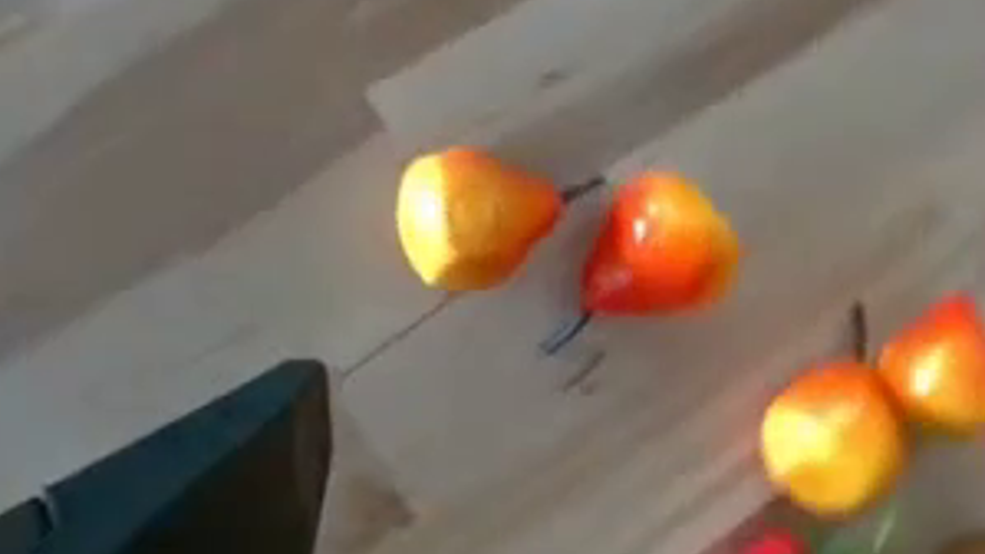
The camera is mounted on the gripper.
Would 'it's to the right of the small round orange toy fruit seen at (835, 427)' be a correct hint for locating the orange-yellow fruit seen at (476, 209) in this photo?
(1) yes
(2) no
2

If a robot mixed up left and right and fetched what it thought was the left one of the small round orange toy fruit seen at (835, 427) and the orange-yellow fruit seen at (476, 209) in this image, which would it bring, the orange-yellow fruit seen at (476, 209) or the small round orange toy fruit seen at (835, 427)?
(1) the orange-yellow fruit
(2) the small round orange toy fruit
2

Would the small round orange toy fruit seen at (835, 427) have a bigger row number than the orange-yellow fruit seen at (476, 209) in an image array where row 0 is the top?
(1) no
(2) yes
2

